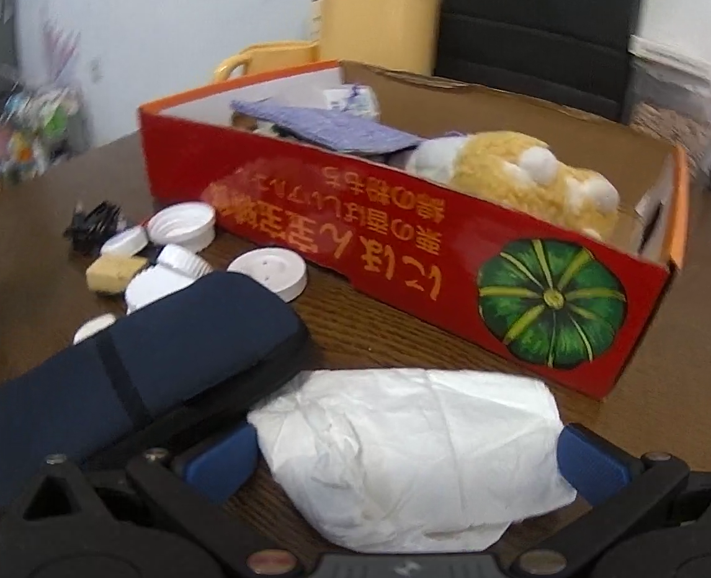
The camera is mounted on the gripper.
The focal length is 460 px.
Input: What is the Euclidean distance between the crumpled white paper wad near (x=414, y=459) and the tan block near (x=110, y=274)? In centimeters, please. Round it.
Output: approx. 19 cm
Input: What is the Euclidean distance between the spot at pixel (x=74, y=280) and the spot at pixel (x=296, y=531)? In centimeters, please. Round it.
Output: approx. 21 cm
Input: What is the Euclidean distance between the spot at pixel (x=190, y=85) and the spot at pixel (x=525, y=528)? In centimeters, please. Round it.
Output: approx. 123 cm
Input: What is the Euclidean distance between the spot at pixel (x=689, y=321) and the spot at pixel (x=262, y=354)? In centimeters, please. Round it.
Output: approx. 23 cm
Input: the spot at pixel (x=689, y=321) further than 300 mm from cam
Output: no
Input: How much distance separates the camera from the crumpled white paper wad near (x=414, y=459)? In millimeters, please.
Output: approx. 115 mm
